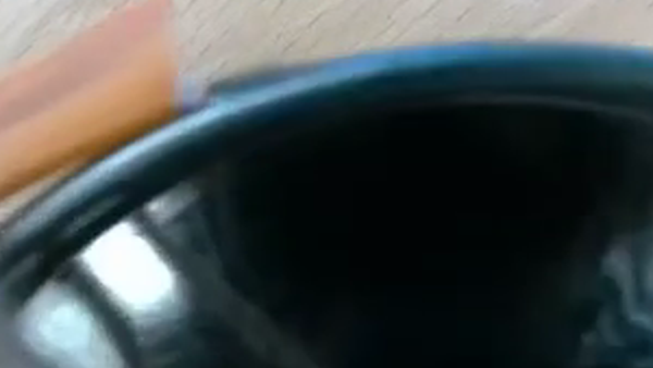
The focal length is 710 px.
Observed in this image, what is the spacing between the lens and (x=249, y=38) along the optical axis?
0.113m

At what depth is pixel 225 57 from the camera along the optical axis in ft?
0.372

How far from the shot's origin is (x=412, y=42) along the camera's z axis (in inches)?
4.45

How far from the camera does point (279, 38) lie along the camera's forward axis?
0.370ft

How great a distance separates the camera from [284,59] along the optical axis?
0.371ft

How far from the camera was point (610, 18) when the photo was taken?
0.369 ft

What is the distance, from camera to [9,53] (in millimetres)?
114

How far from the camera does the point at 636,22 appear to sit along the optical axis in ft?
0.369
